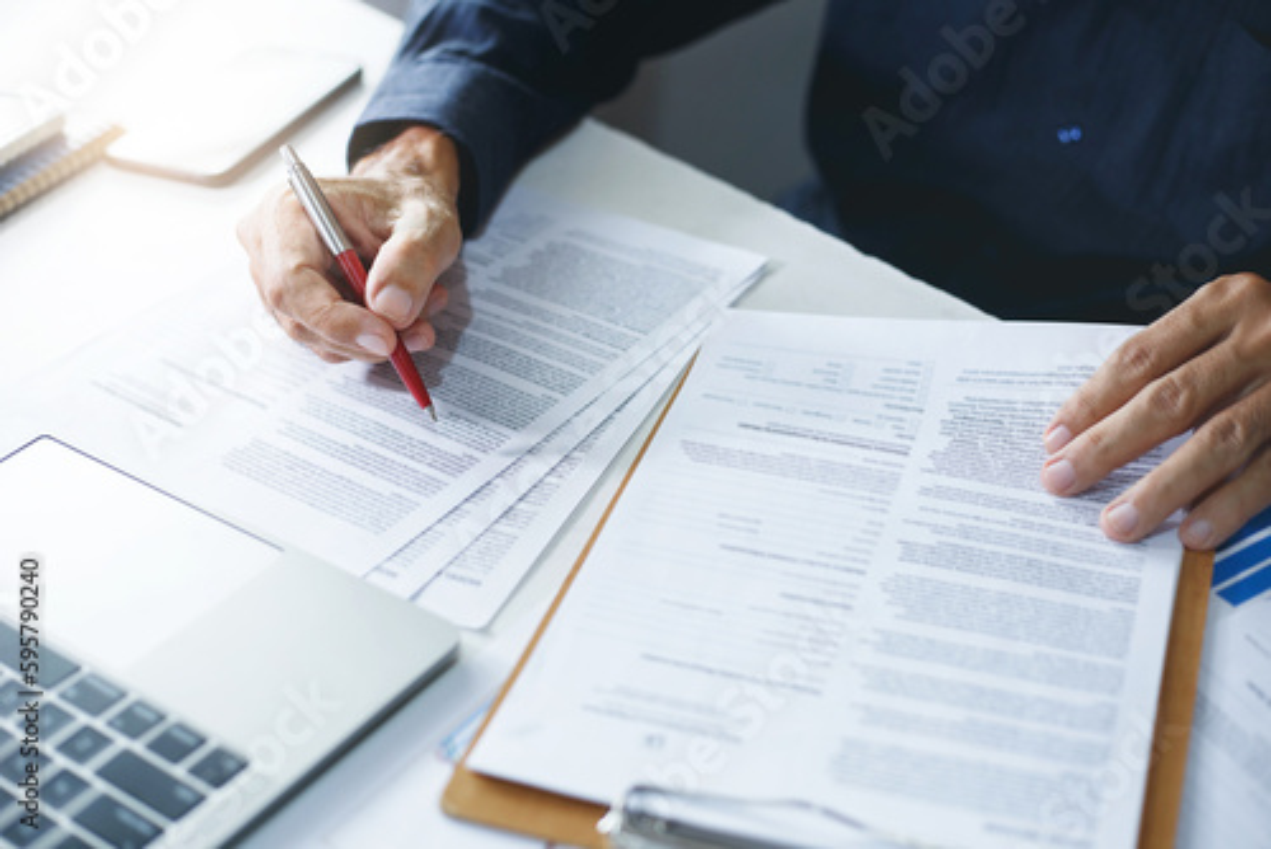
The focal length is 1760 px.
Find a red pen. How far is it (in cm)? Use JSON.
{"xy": [349, 263], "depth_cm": 69.5}
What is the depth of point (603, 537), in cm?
62.3
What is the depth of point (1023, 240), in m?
0.899
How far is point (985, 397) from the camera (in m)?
0.666
